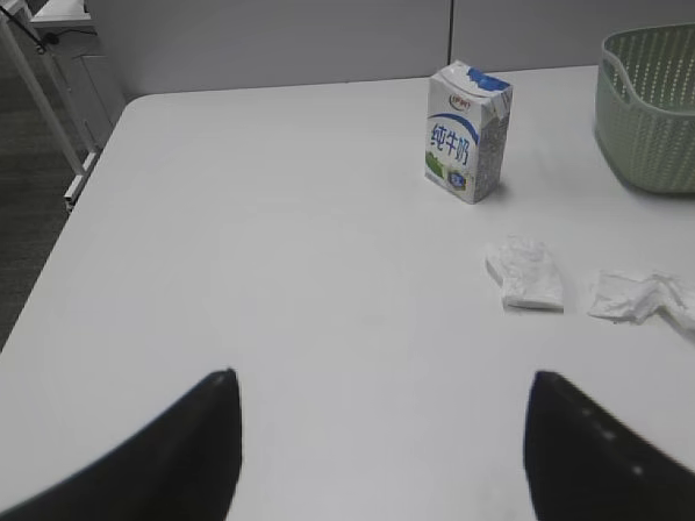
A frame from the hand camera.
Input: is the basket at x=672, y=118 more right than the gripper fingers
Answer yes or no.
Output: Yes
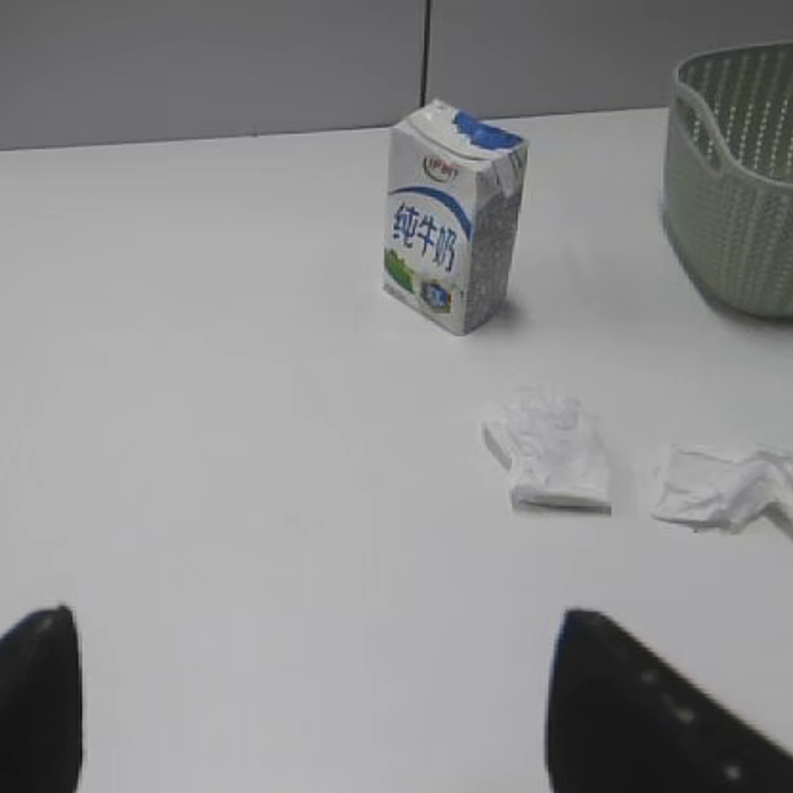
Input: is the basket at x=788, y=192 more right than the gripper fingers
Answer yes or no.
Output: Yes
